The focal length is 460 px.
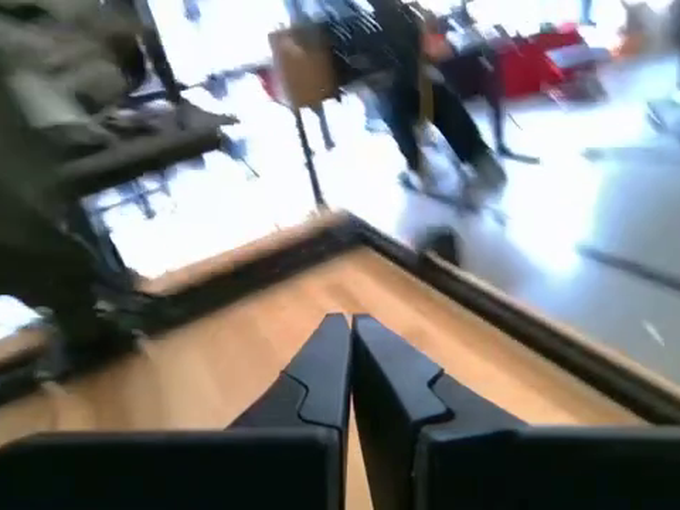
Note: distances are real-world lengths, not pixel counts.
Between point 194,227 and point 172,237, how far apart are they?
15.2 cm

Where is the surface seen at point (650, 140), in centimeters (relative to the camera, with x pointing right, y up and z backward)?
(193.8, 71.4, -298.1)

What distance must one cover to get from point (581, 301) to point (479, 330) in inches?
63.50

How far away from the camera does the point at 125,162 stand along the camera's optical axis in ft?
2.75

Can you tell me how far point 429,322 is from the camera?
1.545 ft

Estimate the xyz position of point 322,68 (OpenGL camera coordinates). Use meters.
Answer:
(-0.090, 0.907, -2.238)

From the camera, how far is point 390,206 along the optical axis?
2988 mm

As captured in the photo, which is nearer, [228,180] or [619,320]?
[619,320]

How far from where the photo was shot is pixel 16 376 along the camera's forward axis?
48.8cm

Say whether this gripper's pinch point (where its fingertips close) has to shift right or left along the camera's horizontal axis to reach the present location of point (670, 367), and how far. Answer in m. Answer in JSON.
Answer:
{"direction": "right", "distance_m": 1.026}

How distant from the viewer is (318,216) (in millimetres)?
711

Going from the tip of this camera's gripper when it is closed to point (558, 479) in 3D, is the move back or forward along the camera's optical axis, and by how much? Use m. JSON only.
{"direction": "back", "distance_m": 0.073}

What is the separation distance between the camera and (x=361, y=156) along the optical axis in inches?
145.48

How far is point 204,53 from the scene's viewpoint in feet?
9.95

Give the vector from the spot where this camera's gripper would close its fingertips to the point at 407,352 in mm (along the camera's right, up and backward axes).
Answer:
(8, 1, 25)

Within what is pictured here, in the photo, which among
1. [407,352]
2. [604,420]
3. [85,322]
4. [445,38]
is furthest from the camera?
[445,38]

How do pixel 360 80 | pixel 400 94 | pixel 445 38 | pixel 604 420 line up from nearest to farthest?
pixel 604 420, pixel 360 80, pixel 445 38, pixel 400 94

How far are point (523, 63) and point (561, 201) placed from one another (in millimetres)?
1903

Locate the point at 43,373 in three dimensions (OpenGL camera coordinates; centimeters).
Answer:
(-32.8, -13.1, -48.5)

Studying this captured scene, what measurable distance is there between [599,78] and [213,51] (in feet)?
11.18

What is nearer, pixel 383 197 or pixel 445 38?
pixel 445 38

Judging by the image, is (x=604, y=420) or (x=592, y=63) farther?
(x=592, y=63)

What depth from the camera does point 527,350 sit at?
41.1 centimetres

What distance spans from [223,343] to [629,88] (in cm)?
449.1

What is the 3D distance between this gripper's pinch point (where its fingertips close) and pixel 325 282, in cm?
46.7

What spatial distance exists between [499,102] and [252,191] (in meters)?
1.79

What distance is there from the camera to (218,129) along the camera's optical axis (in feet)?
3.08
